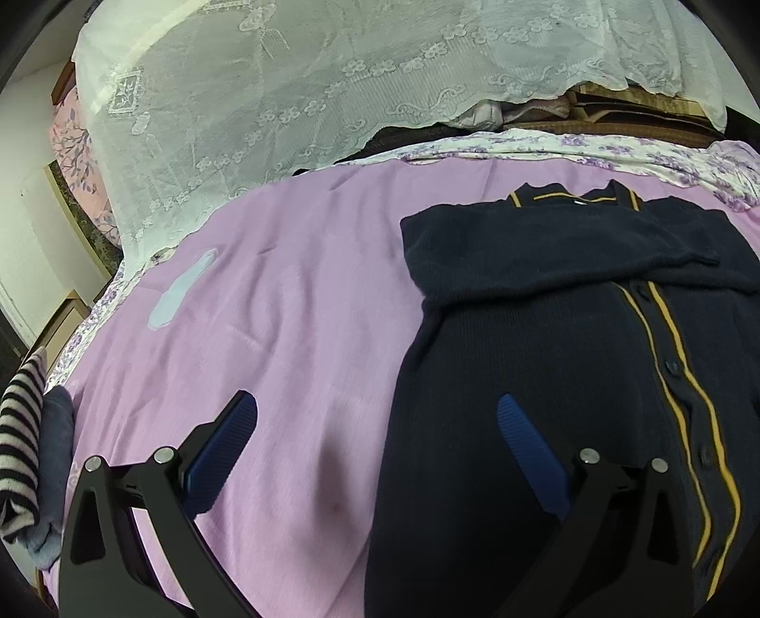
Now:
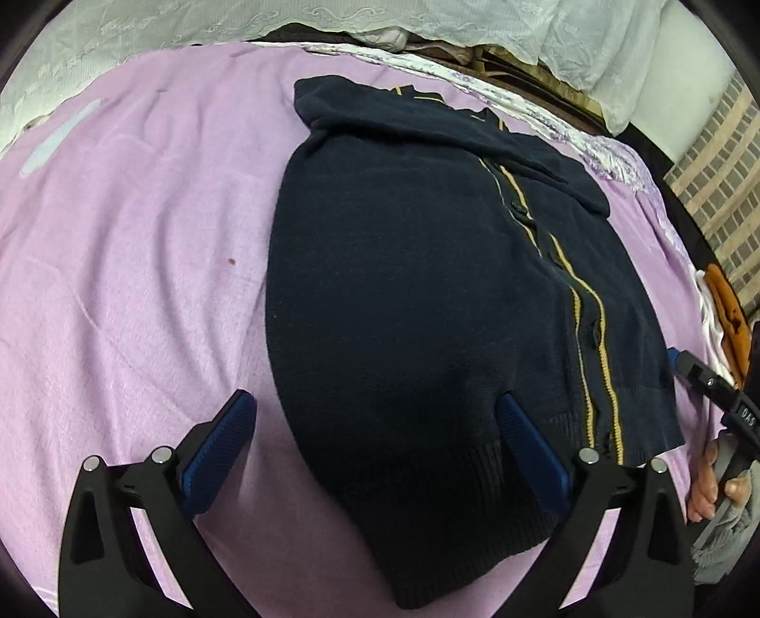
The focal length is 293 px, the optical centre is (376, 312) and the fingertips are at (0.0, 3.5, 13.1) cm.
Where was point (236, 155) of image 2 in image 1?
[344, 363]
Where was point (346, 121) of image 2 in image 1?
[458, 296]
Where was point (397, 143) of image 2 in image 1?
[523, 303]
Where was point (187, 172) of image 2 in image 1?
[296, 390]
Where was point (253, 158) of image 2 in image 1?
[362, 367]
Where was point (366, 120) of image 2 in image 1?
[482, 287]
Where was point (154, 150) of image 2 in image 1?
[263, 347]
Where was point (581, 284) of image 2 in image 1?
[726, 483]
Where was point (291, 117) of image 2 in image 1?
[402, 281]
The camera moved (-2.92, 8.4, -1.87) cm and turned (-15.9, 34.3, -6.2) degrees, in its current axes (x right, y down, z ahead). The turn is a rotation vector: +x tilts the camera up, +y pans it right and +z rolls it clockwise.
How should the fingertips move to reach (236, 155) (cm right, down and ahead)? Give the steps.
Match in image 1: (344, 363)
Lens distortion: too large to triangulate
Depth by eye ~ 16.5 cm
Right of the camera ~ -9.7 cm
Down from the camera ~ -10.9 cm
From the fingertips = (right, down, depth) - fingertips = (-9.7, -10.9, 16.5) - (0.0, 3.5, 13.1) = (-9.7, -14.4, 3.4) cm
Would closing now pinch that exact spot? no
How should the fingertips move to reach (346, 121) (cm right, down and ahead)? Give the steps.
Match in image 1: (458, 296)
Lens distortion: too large to triangulate
Depth by eye ~ 19.2 cm
Right of the camera ~ -2.3 cm
Down from the camera ~ -14.9 cm
From the fingertips = (right, down, depth) - fingertips = (-2.3, -14.9, 19.2) - (0.0, 3.5, 13.1) = (-2.3, -18.4, 6.1) cm
Would closing now pinch that exact spot? no
